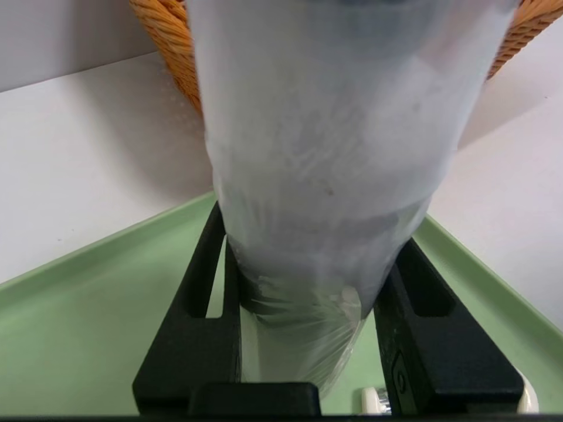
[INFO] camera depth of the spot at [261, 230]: 3.0 in
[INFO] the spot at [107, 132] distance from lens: 9.4 in
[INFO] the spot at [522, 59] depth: 13.7 in
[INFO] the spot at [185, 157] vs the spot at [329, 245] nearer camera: The spot at [329, 245]
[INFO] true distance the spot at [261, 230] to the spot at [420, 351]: 1.4 in
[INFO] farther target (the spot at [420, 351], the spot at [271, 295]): The spot at [271, 295]
